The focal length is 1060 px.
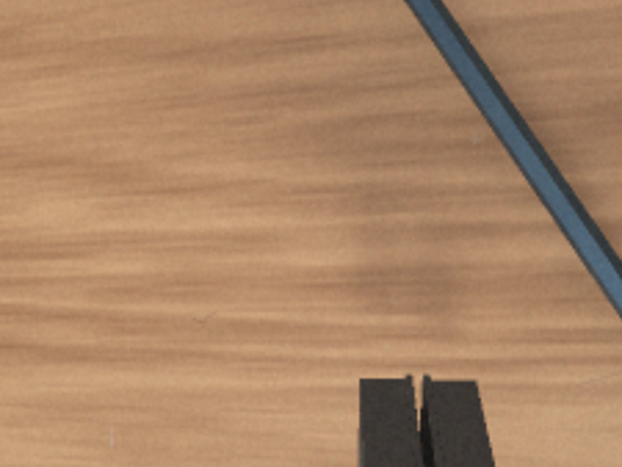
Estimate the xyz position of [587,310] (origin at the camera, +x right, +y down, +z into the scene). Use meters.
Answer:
(0.032, 0.009, 0.124)

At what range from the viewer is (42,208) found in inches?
5.96

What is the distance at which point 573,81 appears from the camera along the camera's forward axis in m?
0.122

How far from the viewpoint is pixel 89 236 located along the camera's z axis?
0.149 metres

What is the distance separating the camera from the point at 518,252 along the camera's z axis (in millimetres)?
127

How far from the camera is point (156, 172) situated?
0.144m

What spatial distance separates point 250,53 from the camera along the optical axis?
137 millimetres

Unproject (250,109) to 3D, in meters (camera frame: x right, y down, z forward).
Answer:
(-0.008, -0.016, 0.138)

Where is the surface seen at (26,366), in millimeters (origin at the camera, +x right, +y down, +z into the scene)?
(-40, 19, 154)

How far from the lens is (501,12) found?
12.5cm

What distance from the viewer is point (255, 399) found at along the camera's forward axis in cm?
14.1

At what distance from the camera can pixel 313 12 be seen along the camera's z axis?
13.4cm
